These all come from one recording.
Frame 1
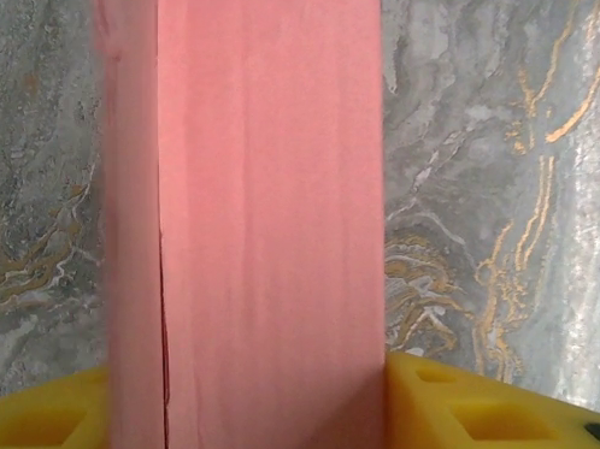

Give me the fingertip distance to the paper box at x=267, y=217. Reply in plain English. I estimate 3.5 cm.
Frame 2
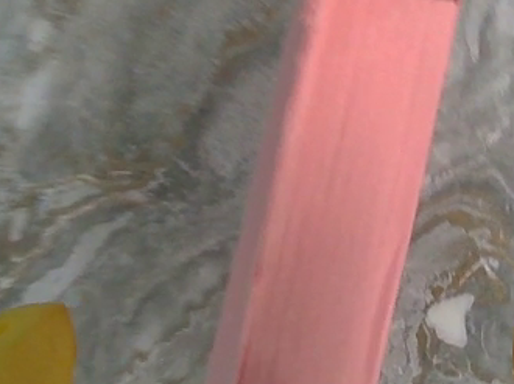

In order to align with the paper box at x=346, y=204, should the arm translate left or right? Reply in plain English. I'm going with right.
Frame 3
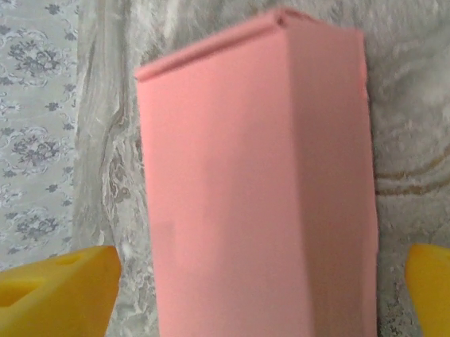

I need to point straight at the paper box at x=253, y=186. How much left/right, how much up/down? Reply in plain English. Slide 0.3 cm to the left and 1.4 cm up.
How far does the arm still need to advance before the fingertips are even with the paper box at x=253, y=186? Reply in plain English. Still 2.1 cm.
